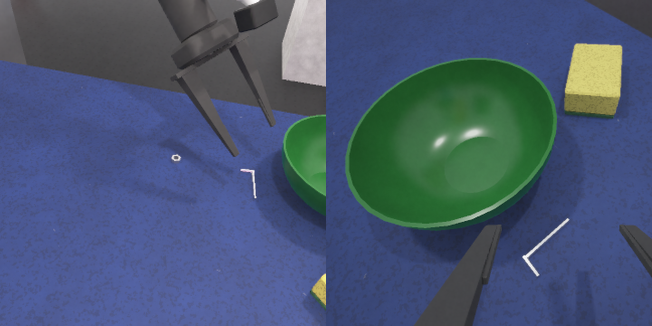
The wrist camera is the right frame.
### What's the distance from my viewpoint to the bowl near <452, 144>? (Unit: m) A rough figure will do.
Looks like 0.30m.

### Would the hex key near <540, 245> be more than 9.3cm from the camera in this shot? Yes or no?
yes

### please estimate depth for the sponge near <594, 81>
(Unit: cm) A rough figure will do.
Its depth is about 25cm.

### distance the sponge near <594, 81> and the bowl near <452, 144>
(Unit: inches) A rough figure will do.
approx 7in

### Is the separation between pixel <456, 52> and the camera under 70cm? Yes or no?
yes

